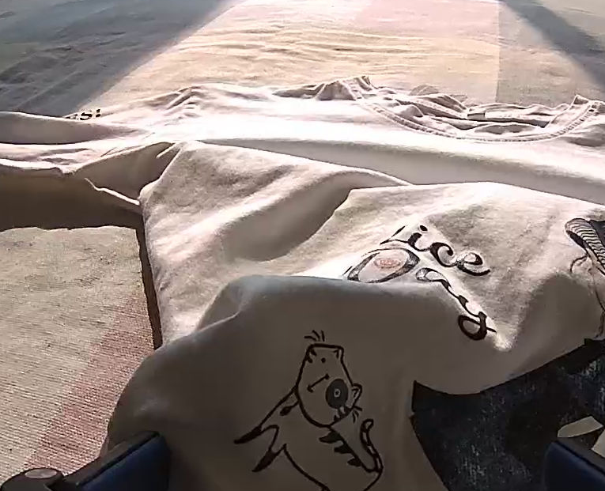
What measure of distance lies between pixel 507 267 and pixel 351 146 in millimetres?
169

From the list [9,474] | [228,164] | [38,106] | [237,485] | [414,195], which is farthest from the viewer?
[38,106]

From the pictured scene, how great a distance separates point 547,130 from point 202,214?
26.1 cm

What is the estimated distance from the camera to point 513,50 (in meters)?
0.56

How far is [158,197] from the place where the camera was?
0.32m

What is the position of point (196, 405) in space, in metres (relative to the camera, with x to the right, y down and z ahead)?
(-0.029, 0.042, 0.152)

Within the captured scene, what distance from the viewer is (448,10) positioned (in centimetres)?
71.7

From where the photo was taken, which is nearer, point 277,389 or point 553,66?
point 277,389

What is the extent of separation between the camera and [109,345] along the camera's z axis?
0.833 feet

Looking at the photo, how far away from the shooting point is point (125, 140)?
0.41m

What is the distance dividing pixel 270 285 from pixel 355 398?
4.2cm

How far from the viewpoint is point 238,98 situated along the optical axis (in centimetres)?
46.9

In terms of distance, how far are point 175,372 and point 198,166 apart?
0.19m

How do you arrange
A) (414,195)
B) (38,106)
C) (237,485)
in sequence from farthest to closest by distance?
(38,106) → (414,195) → (237,485)

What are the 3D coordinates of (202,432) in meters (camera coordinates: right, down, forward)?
(-0.027, 0.049, 0.152)

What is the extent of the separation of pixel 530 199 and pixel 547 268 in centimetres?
4.2

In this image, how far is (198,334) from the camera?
15.4 cm

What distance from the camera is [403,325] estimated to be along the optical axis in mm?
173

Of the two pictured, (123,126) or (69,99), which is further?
(69,99)

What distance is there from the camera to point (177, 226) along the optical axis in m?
0.30

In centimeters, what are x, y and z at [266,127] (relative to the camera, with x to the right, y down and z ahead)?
(-2.6, -8.5, 41.9)

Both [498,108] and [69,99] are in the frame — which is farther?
[69,99]

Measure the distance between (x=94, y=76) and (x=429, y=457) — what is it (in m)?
0.53
